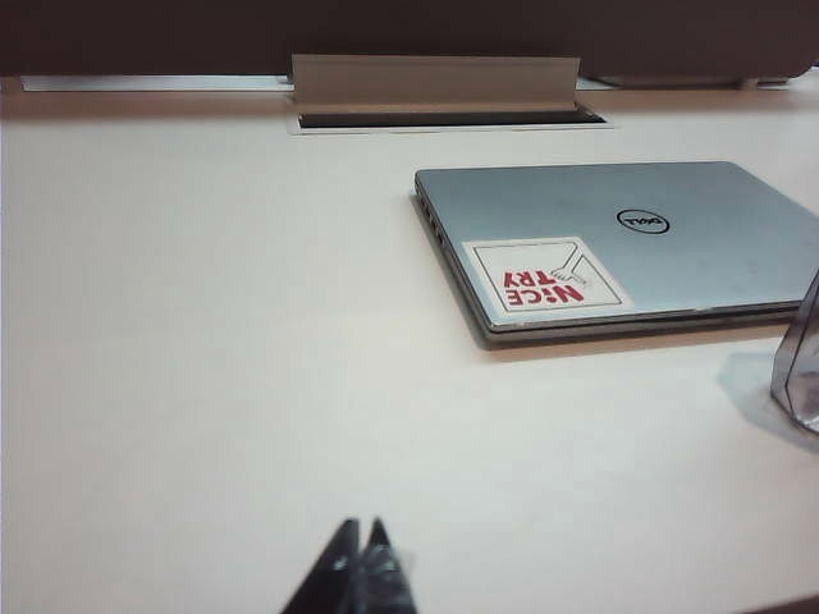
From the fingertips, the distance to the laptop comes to 34.4 cm.
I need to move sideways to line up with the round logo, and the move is 17.7 cm right.
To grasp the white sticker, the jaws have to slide right.
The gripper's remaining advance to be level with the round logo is 37.3 cm.
